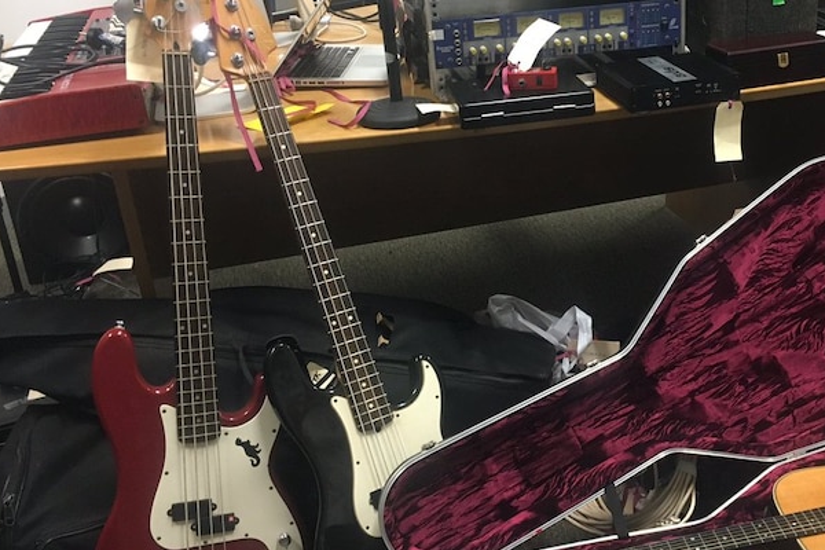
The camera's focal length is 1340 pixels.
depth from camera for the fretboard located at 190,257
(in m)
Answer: 2.05
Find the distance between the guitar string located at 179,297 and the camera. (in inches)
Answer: 81
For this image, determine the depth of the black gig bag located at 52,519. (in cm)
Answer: 207
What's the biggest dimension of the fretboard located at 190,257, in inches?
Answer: 24
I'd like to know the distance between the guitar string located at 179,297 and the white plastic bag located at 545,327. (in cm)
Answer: 79
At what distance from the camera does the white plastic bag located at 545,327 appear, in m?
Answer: 2.61
